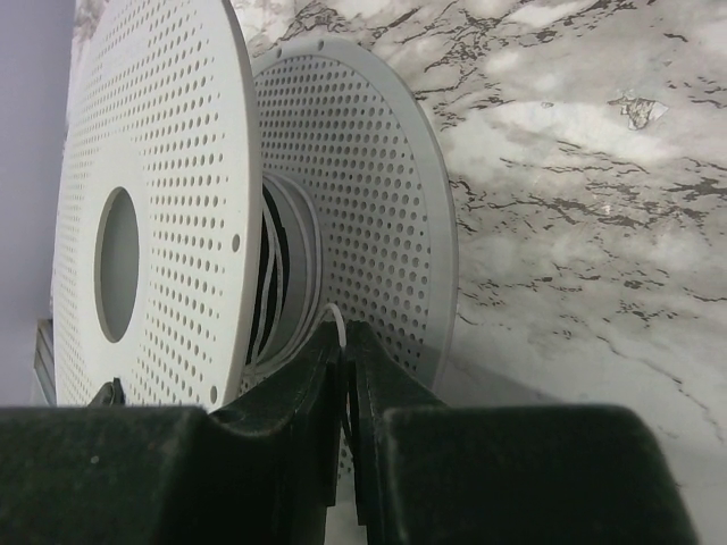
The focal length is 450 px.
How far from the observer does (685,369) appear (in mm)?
92

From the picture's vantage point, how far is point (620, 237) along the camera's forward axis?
101mm

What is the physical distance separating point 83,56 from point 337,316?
487 mm

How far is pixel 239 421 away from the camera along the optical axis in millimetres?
69

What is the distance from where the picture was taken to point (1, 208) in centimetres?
53.5

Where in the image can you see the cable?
(337, 323)

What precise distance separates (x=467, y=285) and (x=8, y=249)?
2.091 ft

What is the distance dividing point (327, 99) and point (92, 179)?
0.102 meters

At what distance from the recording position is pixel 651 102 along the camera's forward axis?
9.7 cm

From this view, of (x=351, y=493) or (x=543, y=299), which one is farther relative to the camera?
(x=351, y=493)

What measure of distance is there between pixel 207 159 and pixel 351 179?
0.063 meters

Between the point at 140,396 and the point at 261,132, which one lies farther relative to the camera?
the point at 261,132

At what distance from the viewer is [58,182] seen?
56.4 cm

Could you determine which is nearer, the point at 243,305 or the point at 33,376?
the point at 243,305

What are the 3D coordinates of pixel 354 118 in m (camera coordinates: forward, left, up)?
(0.157, 0.004, 0.055)

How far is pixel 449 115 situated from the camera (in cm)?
13.5

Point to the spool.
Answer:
(170, 136)

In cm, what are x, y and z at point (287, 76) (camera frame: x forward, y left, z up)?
(18.9, 3.3, 8.4)

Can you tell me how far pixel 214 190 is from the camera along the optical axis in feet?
0.328
